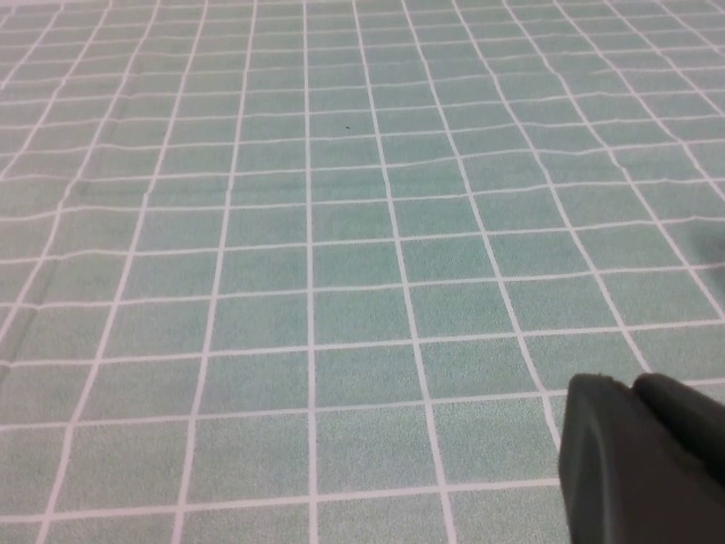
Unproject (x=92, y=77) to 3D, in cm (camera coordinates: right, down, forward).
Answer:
(-21.6, -16.6, 56.1)

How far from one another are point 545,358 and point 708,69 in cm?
35.5

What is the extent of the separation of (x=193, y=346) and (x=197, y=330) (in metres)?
0.011

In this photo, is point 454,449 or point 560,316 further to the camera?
point 560,316

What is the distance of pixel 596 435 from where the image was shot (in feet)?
0.284

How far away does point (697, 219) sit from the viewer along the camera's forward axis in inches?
14.76

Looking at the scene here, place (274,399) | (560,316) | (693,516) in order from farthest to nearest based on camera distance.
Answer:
(560,316), (274,399), (693,516)

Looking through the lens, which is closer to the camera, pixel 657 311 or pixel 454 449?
pixel 454 449

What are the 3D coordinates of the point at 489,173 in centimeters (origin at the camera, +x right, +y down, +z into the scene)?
(8.1, -6.6, 42.2)

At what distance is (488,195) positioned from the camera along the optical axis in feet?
1.323

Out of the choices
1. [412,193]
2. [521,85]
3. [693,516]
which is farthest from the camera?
[521,85]

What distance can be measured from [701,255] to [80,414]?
0.997 ft

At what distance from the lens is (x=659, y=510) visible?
0.067 metres

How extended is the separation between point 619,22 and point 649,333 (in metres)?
0.413

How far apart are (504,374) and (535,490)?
5.7cm

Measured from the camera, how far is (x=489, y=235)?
0.372m

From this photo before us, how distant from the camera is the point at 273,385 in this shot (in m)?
0.294

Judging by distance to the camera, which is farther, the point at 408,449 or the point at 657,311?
the point at 657,311

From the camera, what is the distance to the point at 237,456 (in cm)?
26.6

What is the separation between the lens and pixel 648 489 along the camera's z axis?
72 millimetres

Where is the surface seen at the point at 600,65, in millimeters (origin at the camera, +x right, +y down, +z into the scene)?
(191, -171, 544)

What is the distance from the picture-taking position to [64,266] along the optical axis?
1.199ft

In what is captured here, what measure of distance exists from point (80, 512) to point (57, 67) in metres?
0.448
